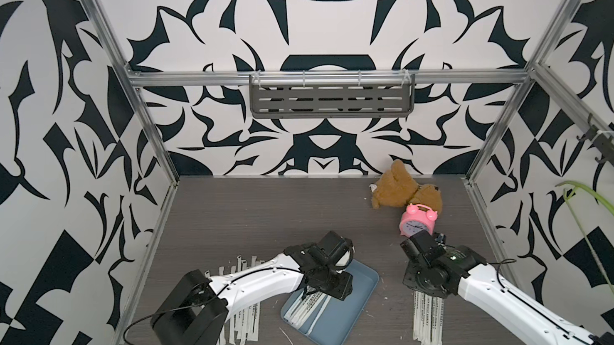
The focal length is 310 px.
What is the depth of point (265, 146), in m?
1.168
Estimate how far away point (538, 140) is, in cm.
92.7
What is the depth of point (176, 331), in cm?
46.6
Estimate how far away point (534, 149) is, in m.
0.945
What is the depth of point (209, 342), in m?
0.446
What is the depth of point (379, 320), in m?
0.886
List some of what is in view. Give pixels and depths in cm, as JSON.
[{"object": "brown teddy bear", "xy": [397, 188], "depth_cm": 107.6}]
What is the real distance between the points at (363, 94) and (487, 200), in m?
0.633
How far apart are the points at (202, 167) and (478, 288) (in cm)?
104.8
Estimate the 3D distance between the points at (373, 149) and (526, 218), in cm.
54.3
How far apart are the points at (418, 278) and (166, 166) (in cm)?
97.6
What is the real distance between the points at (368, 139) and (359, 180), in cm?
17.7
